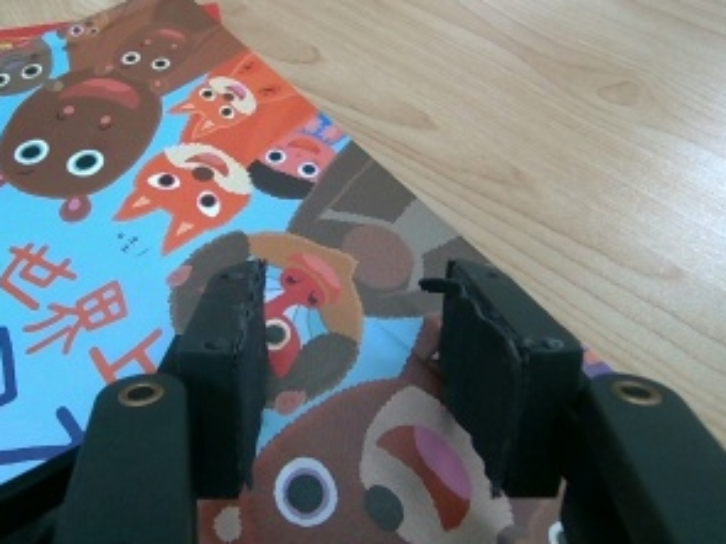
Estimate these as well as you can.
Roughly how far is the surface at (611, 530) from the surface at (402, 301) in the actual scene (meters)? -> Around 0.064 m
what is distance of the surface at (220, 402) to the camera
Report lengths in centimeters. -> Around 6.6 cm
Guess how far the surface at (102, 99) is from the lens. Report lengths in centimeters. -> Around 14.6 cm
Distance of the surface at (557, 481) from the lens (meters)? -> Around 0.075 m
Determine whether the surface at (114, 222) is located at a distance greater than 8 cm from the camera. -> Yes
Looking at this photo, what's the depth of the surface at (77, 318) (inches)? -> Around 4.4 in
